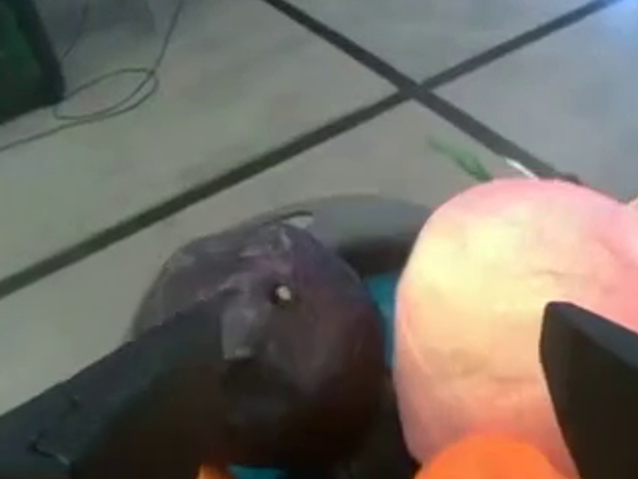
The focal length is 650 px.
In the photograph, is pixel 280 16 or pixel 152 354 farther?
pixel 280 16

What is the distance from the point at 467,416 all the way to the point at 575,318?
0.044 m

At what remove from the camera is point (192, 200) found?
6.497ft

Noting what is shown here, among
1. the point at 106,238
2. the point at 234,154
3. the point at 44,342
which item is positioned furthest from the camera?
the point at 234,154

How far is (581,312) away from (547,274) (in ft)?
0.113

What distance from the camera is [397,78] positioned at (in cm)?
236.3

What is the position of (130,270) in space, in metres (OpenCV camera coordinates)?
(-0.515, 0.084, 1.787)

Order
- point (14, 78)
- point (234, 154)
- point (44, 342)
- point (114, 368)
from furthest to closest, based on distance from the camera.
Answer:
1. point (14, 78)
2. point (234, 154)
3. point (44, 342)
4. point (114, 368)

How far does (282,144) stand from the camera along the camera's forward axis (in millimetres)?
2136

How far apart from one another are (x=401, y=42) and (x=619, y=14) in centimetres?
86.6

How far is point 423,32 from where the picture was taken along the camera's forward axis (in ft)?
8.489

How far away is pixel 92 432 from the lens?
63mm

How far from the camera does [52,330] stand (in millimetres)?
1660

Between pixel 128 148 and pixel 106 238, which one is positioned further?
pixel 128 148

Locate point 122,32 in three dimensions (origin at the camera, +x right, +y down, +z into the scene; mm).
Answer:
(-910, -958, 2983)

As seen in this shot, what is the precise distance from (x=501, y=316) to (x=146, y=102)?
8.210ft

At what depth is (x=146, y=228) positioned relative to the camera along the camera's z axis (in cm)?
191.0

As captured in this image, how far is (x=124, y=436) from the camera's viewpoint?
67 mm

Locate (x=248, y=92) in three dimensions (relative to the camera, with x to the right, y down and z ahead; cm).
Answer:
(-26.5, -55.2, 242.2)

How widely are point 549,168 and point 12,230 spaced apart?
1629 mm

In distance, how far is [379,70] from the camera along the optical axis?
95.41 inches

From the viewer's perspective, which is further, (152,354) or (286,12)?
(286,12)

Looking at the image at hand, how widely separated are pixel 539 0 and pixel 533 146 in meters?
1.029
